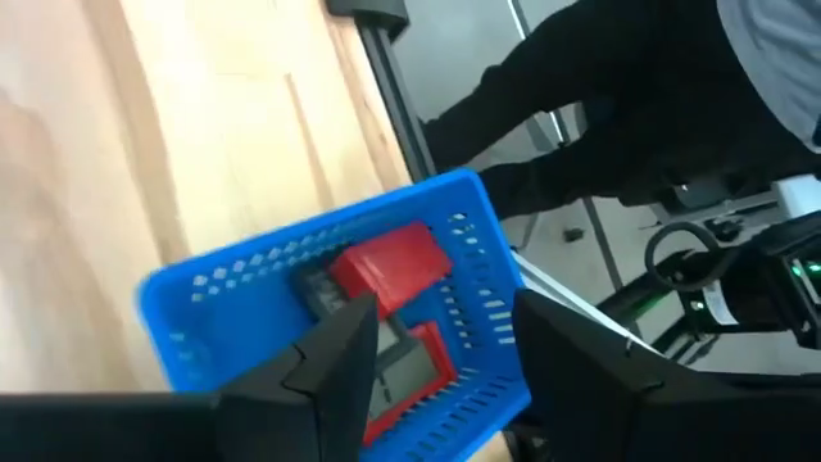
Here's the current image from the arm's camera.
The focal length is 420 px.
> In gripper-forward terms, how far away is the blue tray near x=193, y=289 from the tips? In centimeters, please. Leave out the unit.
3.7
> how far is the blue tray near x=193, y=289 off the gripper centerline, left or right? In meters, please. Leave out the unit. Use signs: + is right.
-0.090
